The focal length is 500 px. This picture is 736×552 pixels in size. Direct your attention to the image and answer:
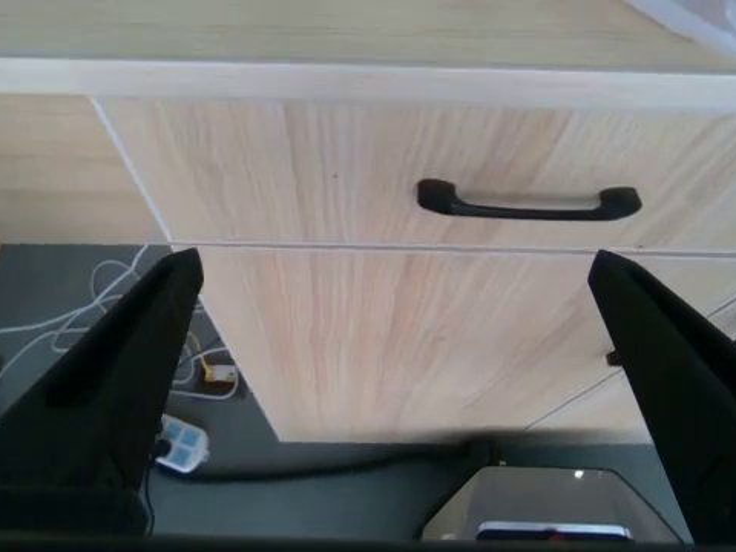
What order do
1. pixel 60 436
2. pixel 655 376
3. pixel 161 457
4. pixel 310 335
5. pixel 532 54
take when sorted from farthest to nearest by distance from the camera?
pixel 161 457 → pixel 310 335 → pixel 532 54 → pixel 655 376 → pixel 60 436

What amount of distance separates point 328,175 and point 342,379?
0.353 meters

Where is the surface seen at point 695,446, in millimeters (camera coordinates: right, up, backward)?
(59, -31, -91)

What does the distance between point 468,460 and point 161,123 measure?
34.23 inches

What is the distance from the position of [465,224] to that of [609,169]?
8.4 cm

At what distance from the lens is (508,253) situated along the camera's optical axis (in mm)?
344

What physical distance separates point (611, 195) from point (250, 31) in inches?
8.04

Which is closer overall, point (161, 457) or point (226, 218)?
point (226, 218)

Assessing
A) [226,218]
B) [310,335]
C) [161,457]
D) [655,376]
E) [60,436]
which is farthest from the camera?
[161,457]

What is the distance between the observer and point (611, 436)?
888 mm

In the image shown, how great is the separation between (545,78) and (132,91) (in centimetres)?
17.6

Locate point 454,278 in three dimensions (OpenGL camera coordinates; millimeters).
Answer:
(64, -2, -372)

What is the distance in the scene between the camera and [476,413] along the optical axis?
0.732 m

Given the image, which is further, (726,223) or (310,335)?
(310,335)

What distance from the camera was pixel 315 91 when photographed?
8.60 inches

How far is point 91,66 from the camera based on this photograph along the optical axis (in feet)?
0.687

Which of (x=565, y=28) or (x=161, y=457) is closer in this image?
(x=565, y=28)

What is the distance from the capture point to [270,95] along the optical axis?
8.71 inches

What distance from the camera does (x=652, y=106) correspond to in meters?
0.230

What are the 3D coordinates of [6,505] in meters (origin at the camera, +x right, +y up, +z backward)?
(-0.046, -0.029, -0.064)

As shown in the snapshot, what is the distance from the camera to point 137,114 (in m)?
0.229

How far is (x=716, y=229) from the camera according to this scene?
0.321m

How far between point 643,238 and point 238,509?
806mm
